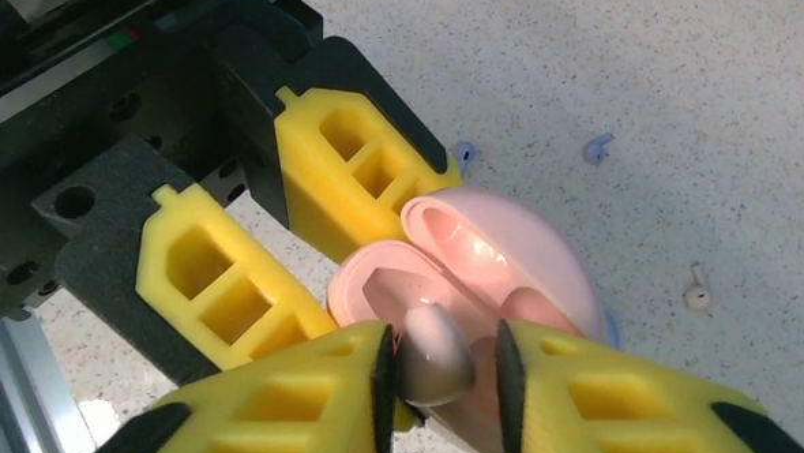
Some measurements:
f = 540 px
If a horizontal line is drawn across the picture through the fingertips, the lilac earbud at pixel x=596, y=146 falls above it.
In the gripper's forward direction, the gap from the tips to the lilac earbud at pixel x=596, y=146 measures 315 mm.
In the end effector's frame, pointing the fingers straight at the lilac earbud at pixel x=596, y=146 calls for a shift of 123 mm right and 114 mm down.
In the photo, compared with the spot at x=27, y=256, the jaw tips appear lower.
